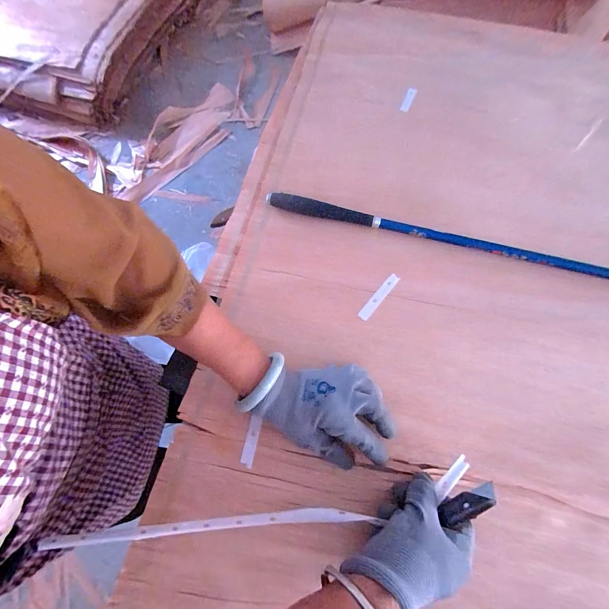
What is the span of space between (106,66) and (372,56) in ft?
5.20

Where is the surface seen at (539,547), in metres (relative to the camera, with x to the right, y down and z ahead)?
(0.236, 0.244, 0.301)

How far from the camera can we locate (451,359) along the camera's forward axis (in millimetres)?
365

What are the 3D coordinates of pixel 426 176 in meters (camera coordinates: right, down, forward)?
(0.183, -0.192, 0.448)

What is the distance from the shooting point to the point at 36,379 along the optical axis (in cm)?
20.9

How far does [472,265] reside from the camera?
0.40 m

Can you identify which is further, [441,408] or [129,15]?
[129,15]

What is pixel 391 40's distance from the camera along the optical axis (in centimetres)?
55.0

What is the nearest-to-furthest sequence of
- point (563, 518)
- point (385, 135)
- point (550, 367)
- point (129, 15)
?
point (563, 518) < point (550, 367) < point (385, 135) < point (129, 15)

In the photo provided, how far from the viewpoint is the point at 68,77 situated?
142.1cm

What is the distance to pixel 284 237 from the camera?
427 mm

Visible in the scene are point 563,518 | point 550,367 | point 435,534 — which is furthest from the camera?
point 550,367

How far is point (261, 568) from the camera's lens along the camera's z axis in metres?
0.29

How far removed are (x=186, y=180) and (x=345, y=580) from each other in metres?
1.59

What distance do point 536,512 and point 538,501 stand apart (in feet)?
0.03

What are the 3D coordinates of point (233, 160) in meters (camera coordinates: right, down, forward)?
(-0.357, -0.723, 1.506)

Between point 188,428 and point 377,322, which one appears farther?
point 377,322

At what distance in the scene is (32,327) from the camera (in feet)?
0.70

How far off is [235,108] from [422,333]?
1.76m

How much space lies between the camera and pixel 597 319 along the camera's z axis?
37.3 cm

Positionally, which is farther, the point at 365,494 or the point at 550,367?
the point at 550,367

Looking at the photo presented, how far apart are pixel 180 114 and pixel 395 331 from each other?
183.4 cm

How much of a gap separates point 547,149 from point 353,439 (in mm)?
532
